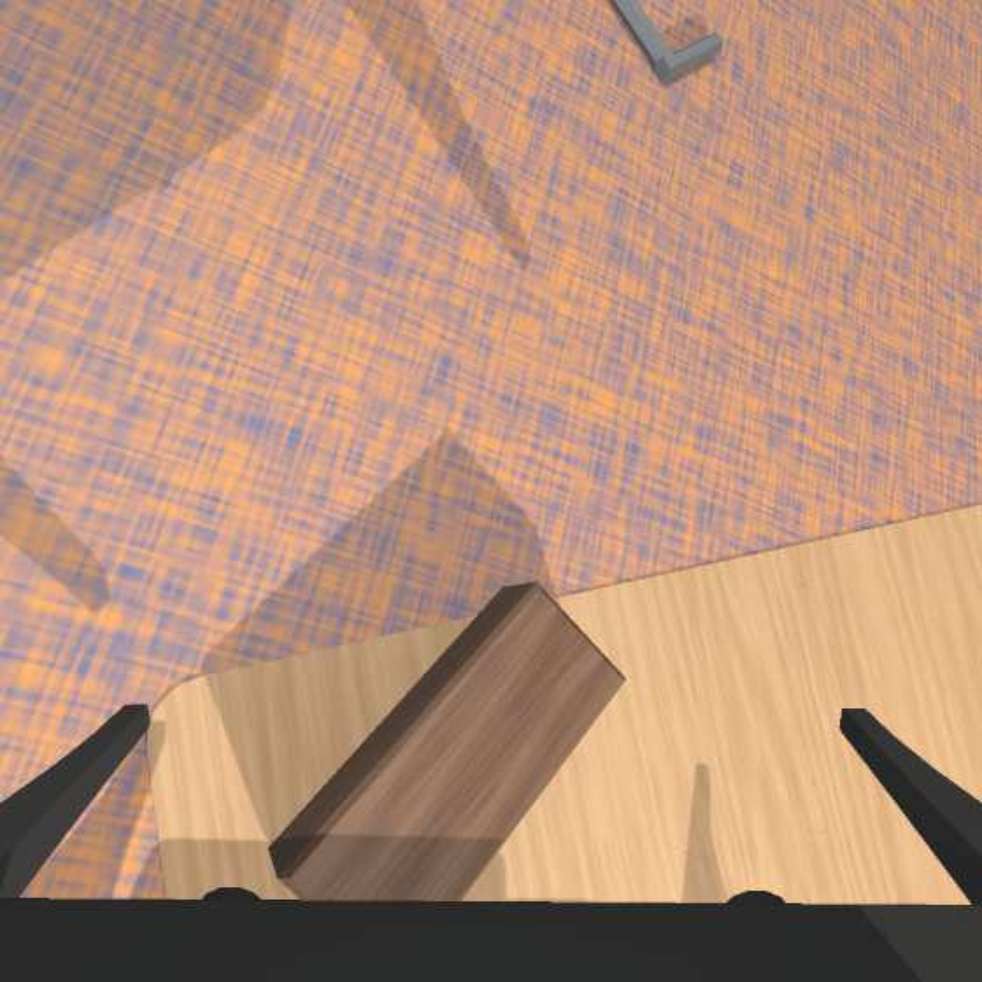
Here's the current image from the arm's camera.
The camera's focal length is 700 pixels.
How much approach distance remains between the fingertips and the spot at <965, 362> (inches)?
about 5 in
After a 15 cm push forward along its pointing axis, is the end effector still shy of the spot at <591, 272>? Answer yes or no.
no
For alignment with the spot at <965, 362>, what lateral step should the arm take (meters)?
0.14 m right
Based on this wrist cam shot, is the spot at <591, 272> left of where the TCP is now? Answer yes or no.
no
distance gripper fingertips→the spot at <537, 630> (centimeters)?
about 2 cm
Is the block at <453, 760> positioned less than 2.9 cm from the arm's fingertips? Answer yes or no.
yes
